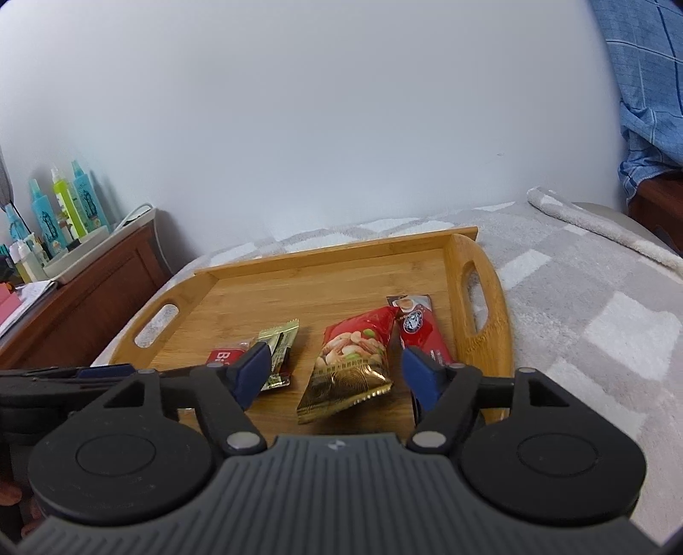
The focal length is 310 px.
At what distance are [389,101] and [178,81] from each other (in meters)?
0.404

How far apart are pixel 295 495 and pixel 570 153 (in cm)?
61.6

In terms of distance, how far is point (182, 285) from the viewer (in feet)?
1.259

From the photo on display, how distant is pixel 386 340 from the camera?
191 millimetres

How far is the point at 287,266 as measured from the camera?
0.391 meters

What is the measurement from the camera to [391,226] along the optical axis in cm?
49.2

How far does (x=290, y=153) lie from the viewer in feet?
1.744

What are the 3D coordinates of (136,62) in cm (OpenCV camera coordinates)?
(-42.4, -44.1, 46.0)

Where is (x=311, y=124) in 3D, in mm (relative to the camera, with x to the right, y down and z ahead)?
(-44, -249, 497)

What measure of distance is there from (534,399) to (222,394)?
3.48 inches

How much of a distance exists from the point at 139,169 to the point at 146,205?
0.086 m

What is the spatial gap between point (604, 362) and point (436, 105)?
43.8cm

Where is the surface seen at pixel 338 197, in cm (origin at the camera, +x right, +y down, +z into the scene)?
(0.1, -13.3, 55.9)

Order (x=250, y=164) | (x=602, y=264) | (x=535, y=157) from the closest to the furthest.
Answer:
(x=602, y=264) < (x=535, y=157) < (x=250, y=164)

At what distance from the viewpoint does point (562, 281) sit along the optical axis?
0.810ft

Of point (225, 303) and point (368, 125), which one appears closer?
point (225, 303)

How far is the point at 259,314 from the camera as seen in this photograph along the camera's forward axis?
32.0 centimetres

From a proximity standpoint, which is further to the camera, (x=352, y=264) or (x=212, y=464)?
(x=352, y=264)

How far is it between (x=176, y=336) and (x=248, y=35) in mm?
491

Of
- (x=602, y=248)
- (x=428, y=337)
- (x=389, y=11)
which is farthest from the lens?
(x=389, y=11)

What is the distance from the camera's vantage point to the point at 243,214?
0.611 metres

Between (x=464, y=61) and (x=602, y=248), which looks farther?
(x=464, y=61)

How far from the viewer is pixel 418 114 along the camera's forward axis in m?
0.458
